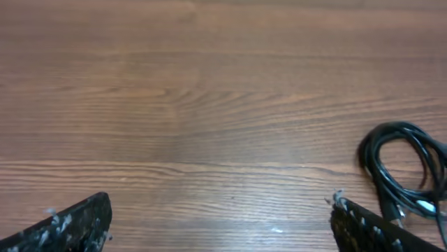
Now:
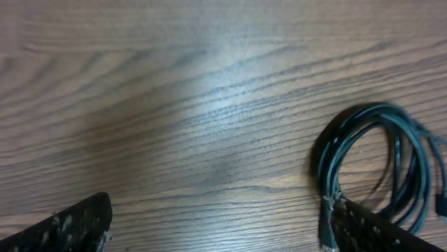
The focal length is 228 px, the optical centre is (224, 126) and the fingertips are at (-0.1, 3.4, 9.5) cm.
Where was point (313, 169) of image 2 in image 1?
[362, 163]
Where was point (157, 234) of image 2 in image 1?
[253, 190]
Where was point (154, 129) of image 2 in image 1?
[254, 126]
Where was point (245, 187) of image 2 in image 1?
[314, 167]
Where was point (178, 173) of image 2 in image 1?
[268, 152]
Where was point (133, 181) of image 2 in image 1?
[240, 153]
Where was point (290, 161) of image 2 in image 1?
[343, 155]
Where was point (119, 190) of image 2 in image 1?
[231, 157]
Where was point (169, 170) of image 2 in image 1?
[262, 150]
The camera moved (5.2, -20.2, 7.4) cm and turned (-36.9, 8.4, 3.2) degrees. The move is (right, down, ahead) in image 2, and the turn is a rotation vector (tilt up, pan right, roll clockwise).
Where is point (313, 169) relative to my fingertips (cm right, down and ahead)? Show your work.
In image 1: (362, 163)
Lens distortion: small
Without the rotation = (362, 163) rotated by (36.9, -8.4, -3.2) degrees = (330, 2)
Disparity in y = 2 − 169 = -167 px
Pixels from centre = 2 − 126 = -124 px
Depth = (focal length × move down − pixels from centre × move ahead) ÷ disparity = (228 × (-20.2) − (-124) × 7.4) ÷ (-167) = (-4605.6 − (-917.6)) ÷ (-167) = -3688 ÷ (-167) = 22.1 cm
Right of the camera = (x − centre x) × depth ÷ focal length = (313 − 224) × 22.1 ÷ 228 = 8.6 cm
Down from the camera = (y − centre y) × depth ÷ focal length = (169 − 126) × 22.1 ÷ 228 = 4.2 cm
Offset = (right, down, depth) − fingertips = (8.6, 4.2, 22.1) − (-0.1, 3.4, 9.5) = (8.7, 0.8, 12.6) cm
Would closing now pinch that exact spot? no
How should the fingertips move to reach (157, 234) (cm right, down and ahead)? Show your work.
In image 1: (253, 190)
Lens distortion: small
Without the rotation = (253, 190) rotated by (36.9, -8.4, -3.2) degrees = (218, 37)
Disparity in y = 37 − 234 = -197 px
Pixels from centre = 37 − 126 = -89 px
Depth = (focal length × move down − pixels from centre × move ahead) ÷ disparity = (228 × (-20.2) − (-89) × 7.4) ÷ (-197) = (-4605.6 − (-658.6)) ÷ (-197) = -3947 ÷ (-197) = 20.0 cm
Right of the camera = (x − centre x) × depth ÷ focal length = (157 − 224) × 20.0 ÷ 228 = -5.9 cm
Down from the camera = (y − centre y) × depth ÷ focal length = (234 − 126) × 20.0 ÷ 228 = 9.5 cm
Offset = (right, down, depth) − fingertips = (-5.9, 9.5, 20.0) − (-0.1, 3.4, 9.5) = (-5.8, 6.1, 10.5) cm
Would closing now pinch that exact spot? no
